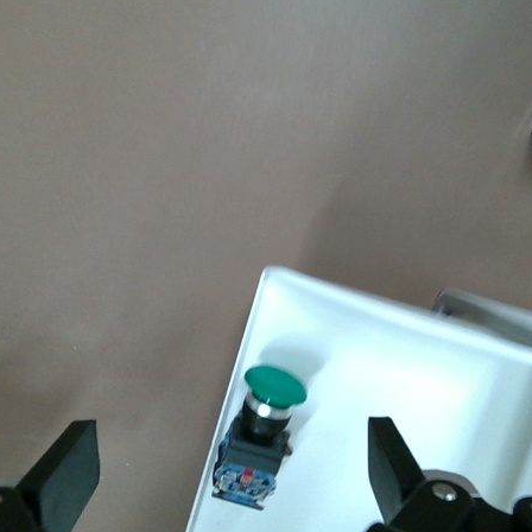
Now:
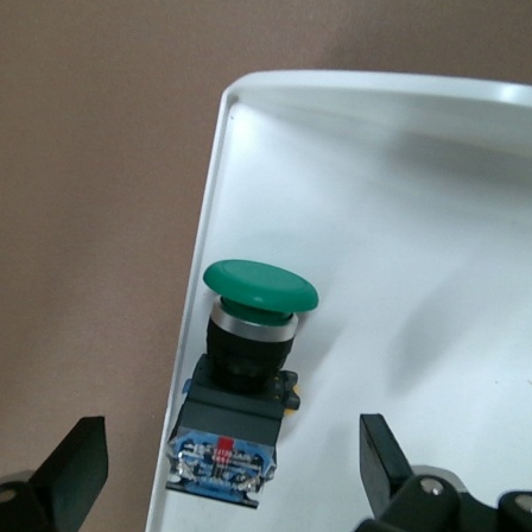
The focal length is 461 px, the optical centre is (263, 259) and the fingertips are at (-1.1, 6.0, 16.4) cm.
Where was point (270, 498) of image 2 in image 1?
[270, 504]
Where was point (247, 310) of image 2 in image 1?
[267, 399]
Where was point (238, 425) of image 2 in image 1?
[256, 462]
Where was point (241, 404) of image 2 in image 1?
[259, 450]
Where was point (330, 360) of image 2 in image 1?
[309, 425]
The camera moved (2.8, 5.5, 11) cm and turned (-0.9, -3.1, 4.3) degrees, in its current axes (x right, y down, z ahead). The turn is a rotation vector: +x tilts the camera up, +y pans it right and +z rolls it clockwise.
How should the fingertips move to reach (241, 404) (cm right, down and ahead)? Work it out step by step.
Same point in image 1: (259, 450)
Lens distortion: small
Without the rotation = (259, 450) rotated by (0.9, 3.1, -4.3) degrees = (298, 441)
Parallax in x = 298 − 241 = 57 px
Pixels from centre = 298 − 263 = 35 px
Depth = (focal length × move right − pixels from centre × move ahead) / parallax = (461 × 2.8 − 35 × 11) / 57 = (1290.8 − 385) / 57 = 905.8 / 57 = 15.9 cm
Right of the camera = (x − centre x) × depth / focal length = (241 − 263) × 15.9 / 461 = -0.8 cm
Down from the camera = (y − centre y) × depth / focal length = (404 − 259) × 15.9 / 461 = 5.0 cm
Offset = (right, down, depth) − fingertips = (-0.8, 5.0, 15.9) − (-1.1, 6.0, 16.4) = (0.3, -1.0, -0.5) cm
Would closing now pinch that exact spot? maybe
